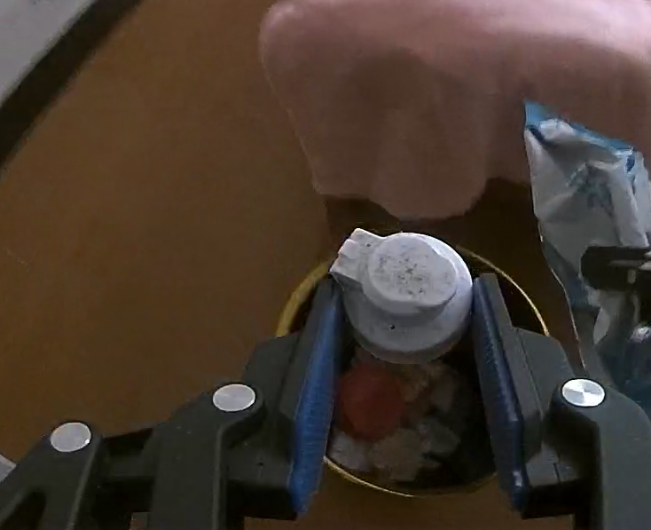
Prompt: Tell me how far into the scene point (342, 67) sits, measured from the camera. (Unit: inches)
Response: 16.7 in.

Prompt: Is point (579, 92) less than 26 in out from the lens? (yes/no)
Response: Yes.

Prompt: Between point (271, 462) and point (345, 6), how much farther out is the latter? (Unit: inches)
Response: 13.0 in.

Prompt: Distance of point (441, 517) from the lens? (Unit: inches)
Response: 23.9 in.

